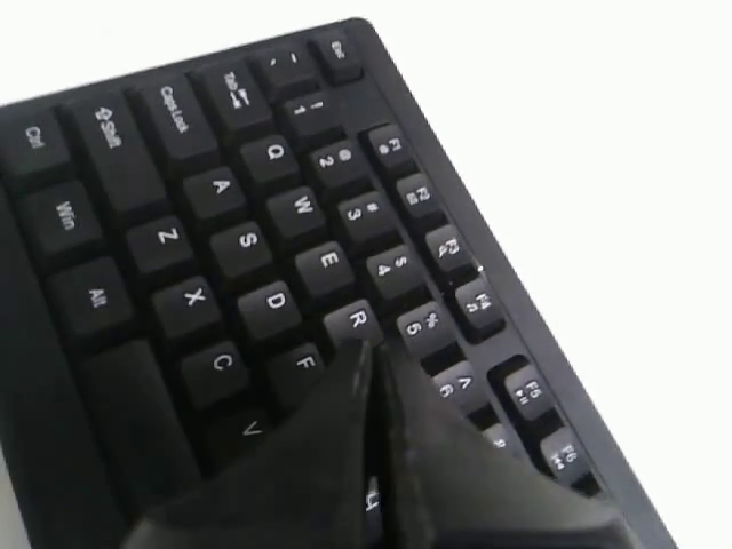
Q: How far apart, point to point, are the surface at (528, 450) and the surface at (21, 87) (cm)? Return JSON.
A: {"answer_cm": 18.8}
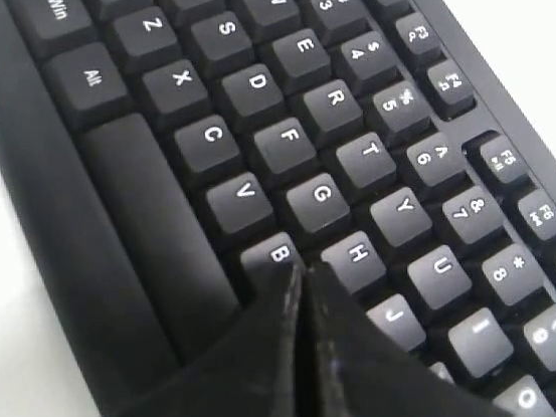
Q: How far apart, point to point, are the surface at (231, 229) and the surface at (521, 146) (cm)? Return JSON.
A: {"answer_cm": 9.4}
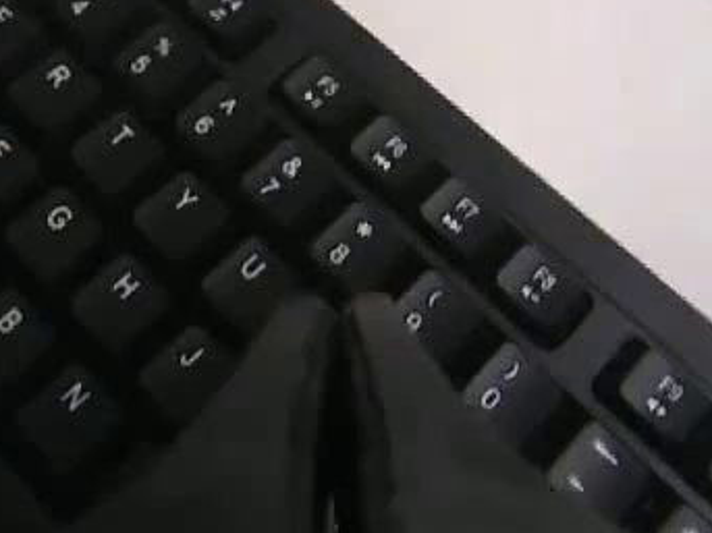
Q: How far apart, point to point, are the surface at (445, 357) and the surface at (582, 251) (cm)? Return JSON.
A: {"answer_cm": 3.6}
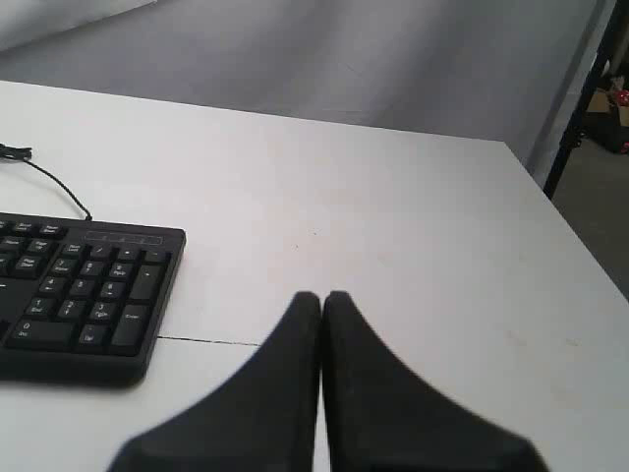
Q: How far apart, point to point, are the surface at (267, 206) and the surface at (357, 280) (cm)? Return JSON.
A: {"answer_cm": 12.9}
